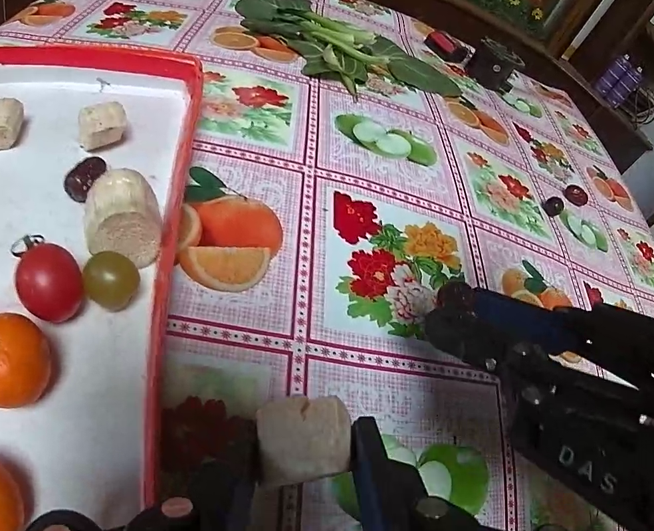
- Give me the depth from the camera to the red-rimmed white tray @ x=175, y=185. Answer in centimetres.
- Approximately 18.0 cm.
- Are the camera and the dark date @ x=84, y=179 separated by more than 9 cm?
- Yes.
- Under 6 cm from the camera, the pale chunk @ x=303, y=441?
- No.
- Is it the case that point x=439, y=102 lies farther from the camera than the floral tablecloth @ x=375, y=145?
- Yes.
